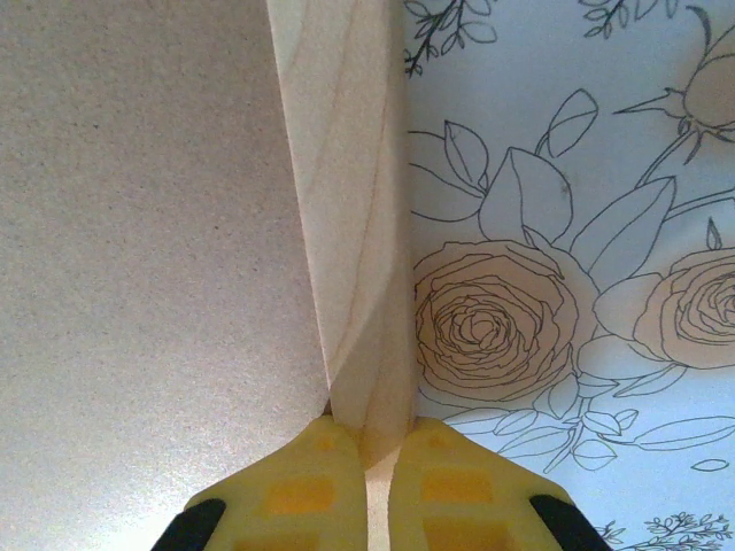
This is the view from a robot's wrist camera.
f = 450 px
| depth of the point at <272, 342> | 3.9 in |
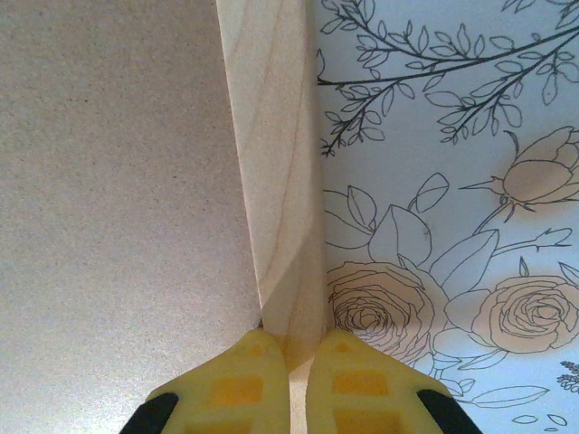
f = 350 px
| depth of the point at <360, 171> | 3.2 in |
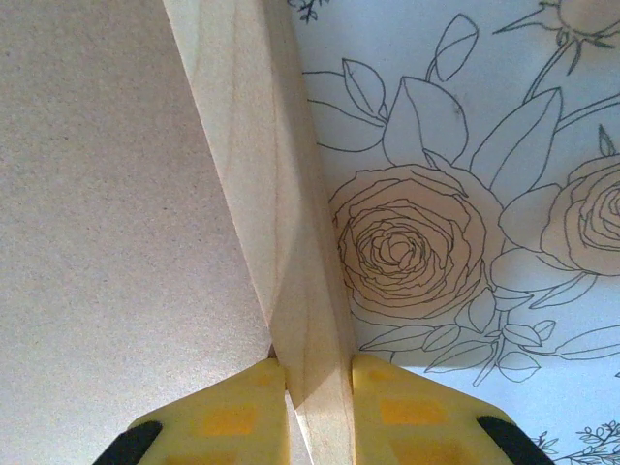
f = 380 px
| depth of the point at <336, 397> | 3.5 in |
